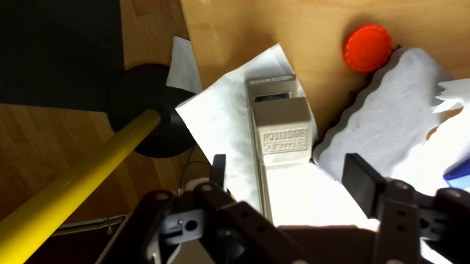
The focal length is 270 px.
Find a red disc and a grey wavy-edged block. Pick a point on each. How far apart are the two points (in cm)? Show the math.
Red disc: at (368, 48), depth ≈ 18.5 cm
Grey wavy-edged block: at (382, 110), depth ≈ 18.3 cm
Difference across the image ≈ 4.3 cm
Depth difference = 18.5 - 18.3 = 0.2 cm
Straight-line distance = √(difference across the image² + depth difference²) = √(4.3² + 0.2²) = 4.3 cm
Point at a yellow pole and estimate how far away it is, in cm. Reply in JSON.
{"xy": [81, 183], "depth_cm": 50.4}
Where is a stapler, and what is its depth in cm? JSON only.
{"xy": [282, 136], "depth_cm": 15.4}
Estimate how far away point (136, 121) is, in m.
0.811
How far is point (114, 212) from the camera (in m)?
1.165
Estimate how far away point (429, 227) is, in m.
0.115
